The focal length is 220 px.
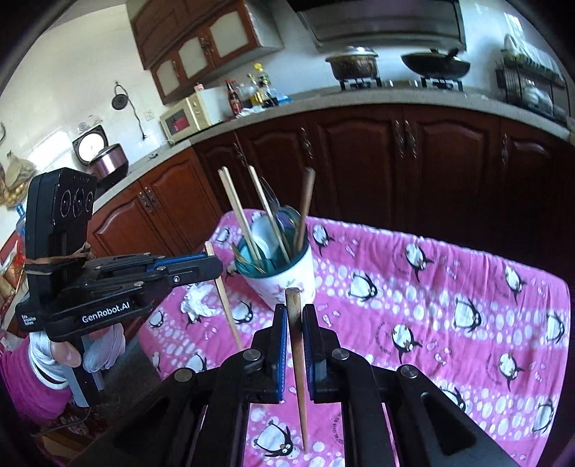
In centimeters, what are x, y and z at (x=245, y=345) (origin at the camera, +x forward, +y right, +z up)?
(34.9, -7.5, -15.2)

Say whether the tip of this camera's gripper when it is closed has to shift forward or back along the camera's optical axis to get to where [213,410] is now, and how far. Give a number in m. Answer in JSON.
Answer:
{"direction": "back", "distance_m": 0.077}

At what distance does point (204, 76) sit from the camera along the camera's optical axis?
1073 millimetres

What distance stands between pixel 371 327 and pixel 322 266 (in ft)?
0.518

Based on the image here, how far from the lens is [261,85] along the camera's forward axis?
3.050ft

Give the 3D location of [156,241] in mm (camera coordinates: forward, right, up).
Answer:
(1127, -776, 81)

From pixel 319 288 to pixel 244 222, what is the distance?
6.97 inches

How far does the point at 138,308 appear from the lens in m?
0.107

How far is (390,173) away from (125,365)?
5.775ft

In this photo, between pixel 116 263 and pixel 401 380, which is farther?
pixel 116 263

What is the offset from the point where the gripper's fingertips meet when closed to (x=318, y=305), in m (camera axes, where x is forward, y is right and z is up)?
(0.244, 0.048, -0.050)

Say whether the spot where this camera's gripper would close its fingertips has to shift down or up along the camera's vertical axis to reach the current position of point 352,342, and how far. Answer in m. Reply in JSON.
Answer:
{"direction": "down", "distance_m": 0.094}

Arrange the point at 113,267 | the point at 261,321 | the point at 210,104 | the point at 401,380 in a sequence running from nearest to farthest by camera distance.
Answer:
1. the point at 401,380
2. the point at 113,267
3. the point at 261,321
4. the point at 210,104

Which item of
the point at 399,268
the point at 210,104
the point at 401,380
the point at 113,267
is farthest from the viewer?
the point at 210,104

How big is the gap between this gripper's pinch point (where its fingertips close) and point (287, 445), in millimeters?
223

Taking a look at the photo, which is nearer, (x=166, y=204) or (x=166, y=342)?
(x=166, y=342)

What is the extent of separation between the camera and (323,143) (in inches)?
33.75

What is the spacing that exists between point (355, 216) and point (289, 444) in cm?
100.3

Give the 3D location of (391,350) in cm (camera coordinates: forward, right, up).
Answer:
(27.4, 14.6, -13.7)

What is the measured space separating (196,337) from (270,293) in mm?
191

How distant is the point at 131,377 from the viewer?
0.902 m

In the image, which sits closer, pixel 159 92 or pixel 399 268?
pixel 399 268

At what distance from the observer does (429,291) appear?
0.309 metres

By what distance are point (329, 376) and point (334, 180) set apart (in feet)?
3.266

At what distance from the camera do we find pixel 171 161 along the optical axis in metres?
1.100

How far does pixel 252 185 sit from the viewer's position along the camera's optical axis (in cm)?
121.5

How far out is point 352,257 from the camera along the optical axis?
1.313 ft
